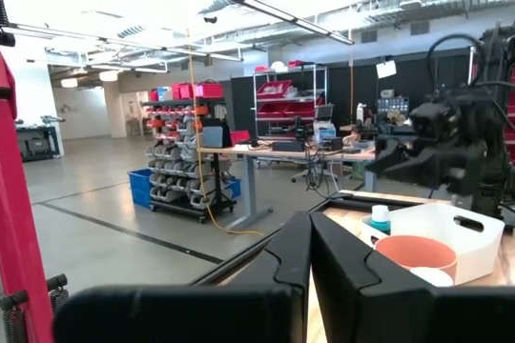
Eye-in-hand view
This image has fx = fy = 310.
### The gripper should point straight at the cup at (416, 252). How far must it move in each in-plane direction?
Right 5.3 inches; down 5.4 inches

### How far left or right of the fingertips is the white cap at (380, 215)?
Right 5.8 inches

### Distance from the jaw tips to the cup at (416, 252) along the approach axis?
7.4 inches

